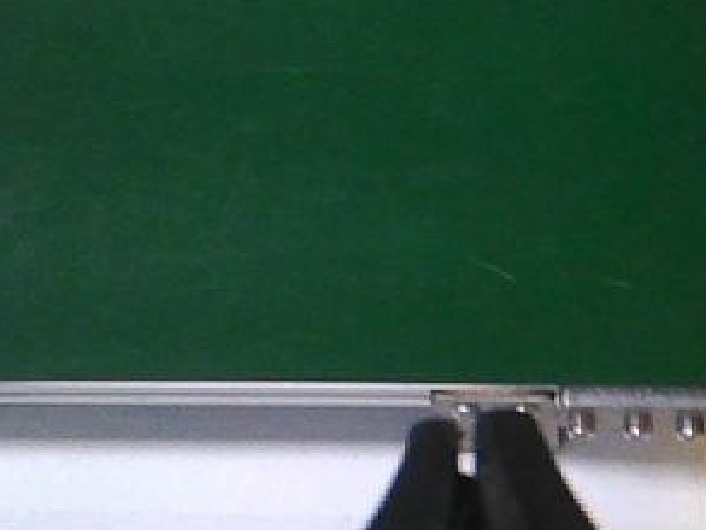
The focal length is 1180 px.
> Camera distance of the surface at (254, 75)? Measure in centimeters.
35.2
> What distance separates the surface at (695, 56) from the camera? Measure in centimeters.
33.2
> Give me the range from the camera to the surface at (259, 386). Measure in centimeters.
32.3
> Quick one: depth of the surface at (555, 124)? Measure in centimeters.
33.2
